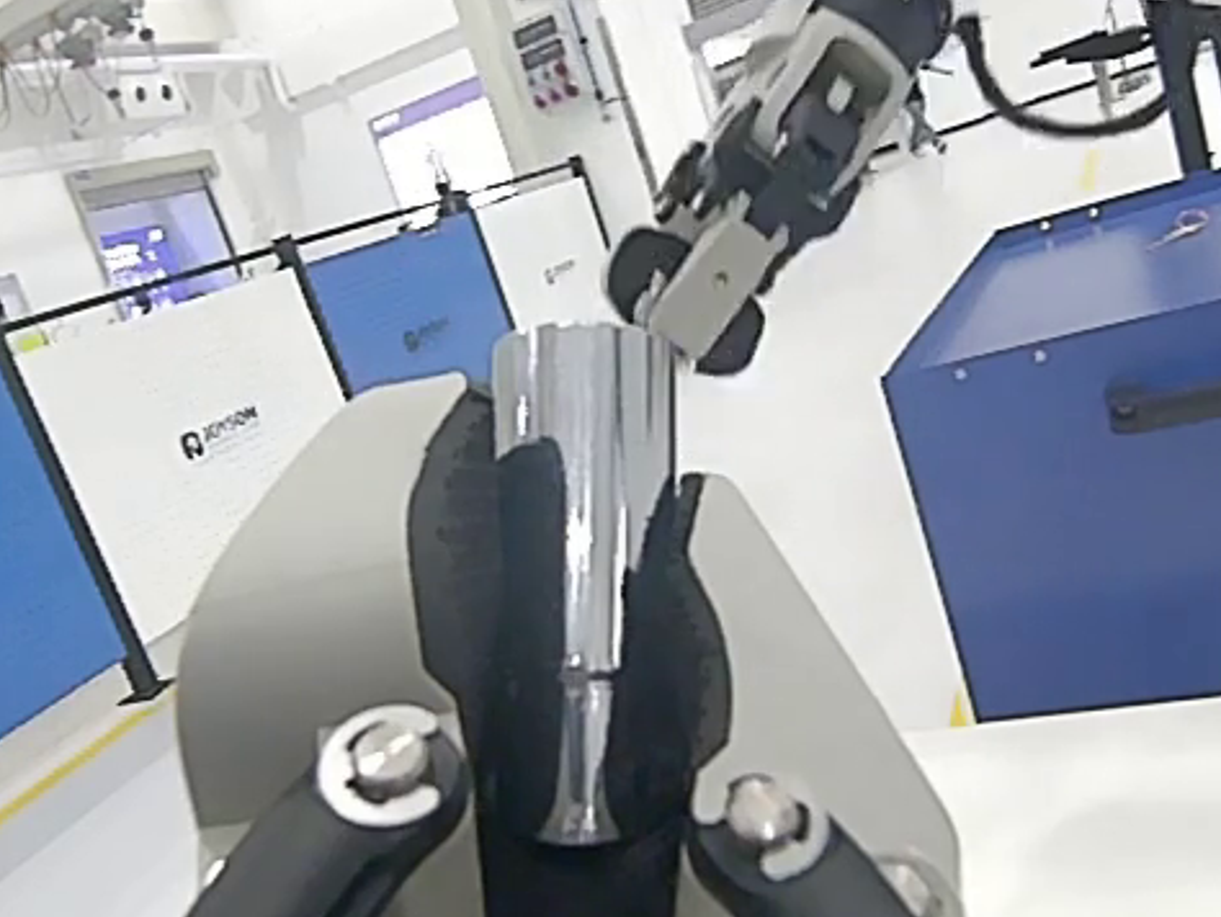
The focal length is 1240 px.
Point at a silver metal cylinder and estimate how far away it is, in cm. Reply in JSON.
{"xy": [578, 390], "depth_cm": 12.3}
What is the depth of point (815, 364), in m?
5.008
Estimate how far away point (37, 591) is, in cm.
346.6
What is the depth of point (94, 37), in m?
6.503
